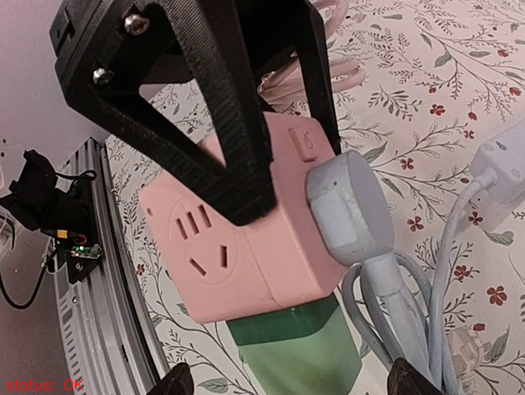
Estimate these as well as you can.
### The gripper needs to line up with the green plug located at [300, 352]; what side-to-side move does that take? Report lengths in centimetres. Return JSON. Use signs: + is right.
{"right_cm": 0.4}

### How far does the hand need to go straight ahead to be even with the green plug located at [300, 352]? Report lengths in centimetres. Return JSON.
{"result_cm": 1.1}

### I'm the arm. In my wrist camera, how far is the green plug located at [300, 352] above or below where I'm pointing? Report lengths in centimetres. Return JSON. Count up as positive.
{"up_cm": 0.1}

